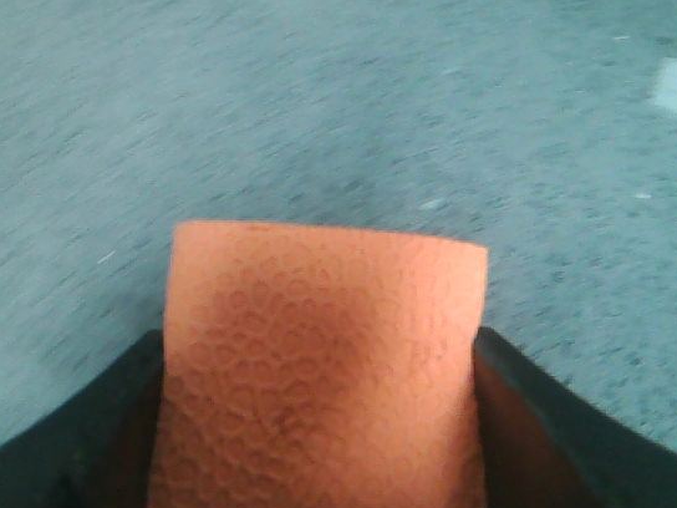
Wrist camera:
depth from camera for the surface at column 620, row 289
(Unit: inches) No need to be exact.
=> 9 inches.
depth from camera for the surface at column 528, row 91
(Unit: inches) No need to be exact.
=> 10 inches.
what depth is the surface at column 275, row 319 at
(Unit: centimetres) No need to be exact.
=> 11 centimetres.
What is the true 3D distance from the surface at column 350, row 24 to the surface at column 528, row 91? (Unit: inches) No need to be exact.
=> 3 inches.
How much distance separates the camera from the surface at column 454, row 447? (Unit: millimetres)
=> 104 millimetres.
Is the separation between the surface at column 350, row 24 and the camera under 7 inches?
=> No.
